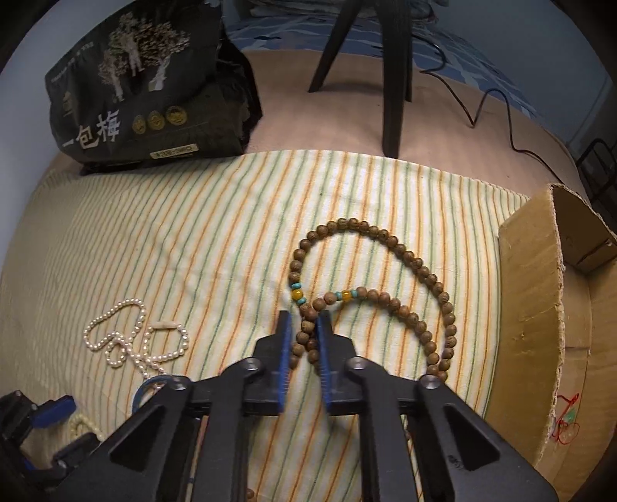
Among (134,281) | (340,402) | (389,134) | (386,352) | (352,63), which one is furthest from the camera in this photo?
(352,63)

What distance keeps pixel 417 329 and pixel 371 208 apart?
3.03 inches

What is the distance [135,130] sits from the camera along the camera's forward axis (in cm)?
13.3

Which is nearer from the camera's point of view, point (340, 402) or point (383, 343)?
point (340, 402)

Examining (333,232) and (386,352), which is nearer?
(386,352)

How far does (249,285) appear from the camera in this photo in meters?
0.13

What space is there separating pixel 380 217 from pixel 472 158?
13.4cm

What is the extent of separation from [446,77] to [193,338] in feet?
1.51

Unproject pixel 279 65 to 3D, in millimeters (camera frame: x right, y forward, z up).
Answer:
(-33, 250, 265)

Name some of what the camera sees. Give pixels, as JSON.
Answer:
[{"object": "brown bead necklace", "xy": [386, 236]}, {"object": "cardboard box", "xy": [528, 289]}]

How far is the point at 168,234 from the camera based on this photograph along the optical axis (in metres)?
0.14

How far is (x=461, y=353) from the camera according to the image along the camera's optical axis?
0.10 meters

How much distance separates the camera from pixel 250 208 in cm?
14.5

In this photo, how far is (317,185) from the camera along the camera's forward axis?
15.0 centimetres

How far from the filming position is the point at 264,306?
0.397 ft

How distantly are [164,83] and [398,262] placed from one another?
191 mm

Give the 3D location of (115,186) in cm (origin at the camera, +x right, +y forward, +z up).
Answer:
(-17.6, 16.4, 6.6)

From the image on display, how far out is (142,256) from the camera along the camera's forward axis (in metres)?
0.14
